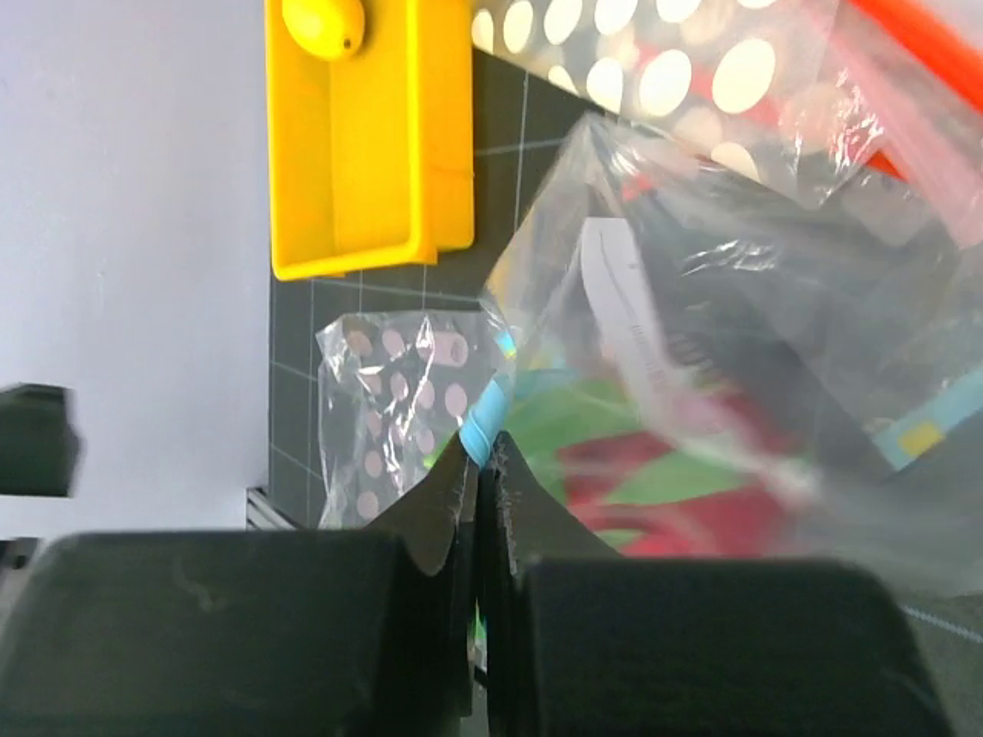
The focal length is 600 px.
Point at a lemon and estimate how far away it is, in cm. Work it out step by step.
Position in the image: (326, 26)
Endpoints: (289, 30), (363, 30)
Size in the image = 363 − 289 = 74 px
True size ≈ 6.7 cm
Distance = focal length × true size ÷ size in the image = 600 × 6.7 ÷ 74 = 54.3 cm
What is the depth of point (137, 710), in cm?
2.8
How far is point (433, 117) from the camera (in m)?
0.405
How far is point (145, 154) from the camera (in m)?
0.670
